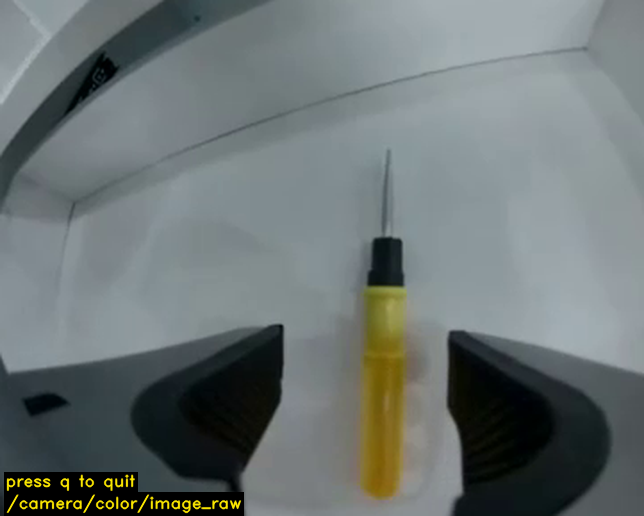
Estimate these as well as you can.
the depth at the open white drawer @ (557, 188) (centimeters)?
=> 10.7 centimetres
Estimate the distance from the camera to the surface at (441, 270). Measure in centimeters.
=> 12.4 centimetres
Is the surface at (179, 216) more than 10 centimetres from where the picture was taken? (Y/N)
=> Y
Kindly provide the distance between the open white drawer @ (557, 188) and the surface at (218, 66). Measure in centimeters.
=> 20.9 centimetres
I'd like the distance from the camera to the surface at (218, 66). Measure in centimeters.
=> 13.3 centimetres
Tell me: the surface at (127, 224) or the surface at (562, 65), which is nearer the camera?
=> The surface at (562, 65)
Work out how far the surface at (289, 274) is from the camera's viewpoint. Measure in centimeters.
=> 15.0 centimetres
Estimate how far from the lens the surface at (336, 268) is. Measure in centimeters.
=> 14.2 centimetres
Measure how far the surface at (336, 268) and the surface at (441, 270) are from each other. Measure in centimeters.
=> 5.4 centimetres
